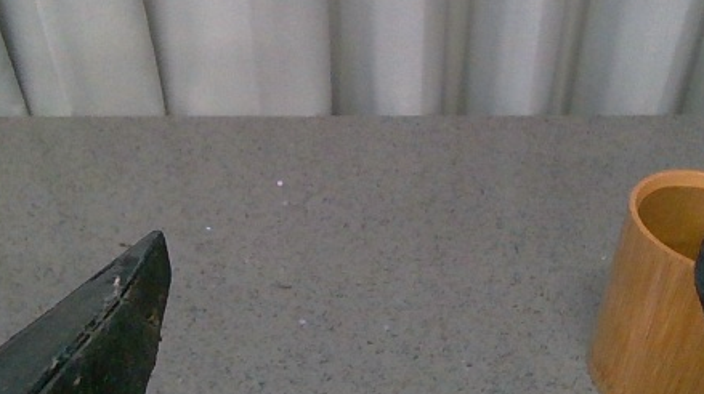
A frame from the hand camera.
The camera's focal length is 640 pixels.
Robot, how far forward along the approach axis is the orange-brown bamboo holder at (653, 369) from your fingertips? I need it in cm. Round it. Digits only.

15

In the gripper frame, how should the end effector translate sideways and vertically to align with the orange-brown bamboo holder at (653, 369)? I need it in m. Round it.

right 0.15 and down 0.23

